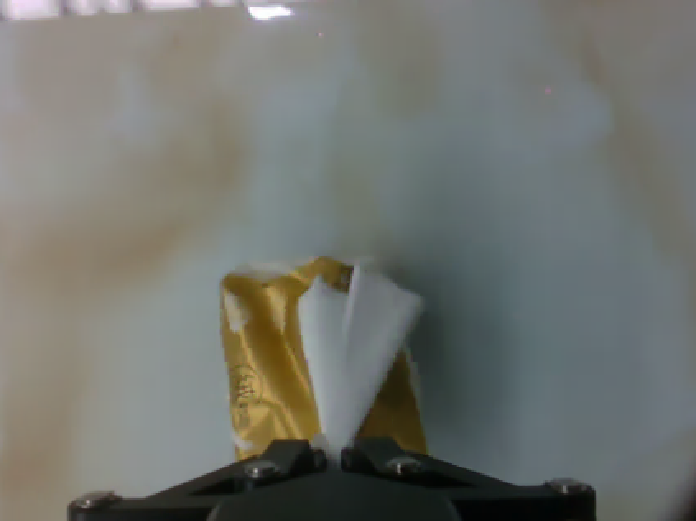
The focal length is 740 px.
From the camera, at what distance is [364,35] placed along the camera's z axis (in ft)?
1.396

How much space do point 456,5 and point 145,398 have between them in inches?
11.31

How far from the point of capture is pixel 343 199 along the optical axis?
42.7cm

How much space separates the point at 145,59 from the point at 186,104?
3.4 cm

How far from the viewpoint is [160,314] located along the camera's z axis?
42.4 cm

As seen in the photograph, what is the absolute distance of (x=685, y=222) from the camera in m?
0.435

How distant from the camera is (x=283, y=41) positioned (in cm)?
42.4

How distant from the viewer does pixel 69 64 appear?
16.50 inches

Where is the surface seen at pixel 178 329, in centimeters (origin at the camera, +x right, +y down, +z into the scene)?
(-9.7, 3.9, 42.4)

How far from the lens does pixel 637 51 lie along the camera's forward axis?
1.418ft

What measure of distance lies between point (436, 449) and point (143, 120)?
0.252 m

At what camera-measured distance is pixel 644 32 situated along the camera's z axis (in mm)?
432

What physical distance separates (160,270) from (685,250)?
0.304m

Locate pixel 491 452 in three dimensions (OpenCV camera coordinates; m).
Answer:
(0.082, 0.111, 0.432)

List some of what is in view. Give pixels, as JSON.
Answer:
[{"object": "napkin", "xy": [357, 349]}, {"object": "packet", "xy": [262, 365]}]
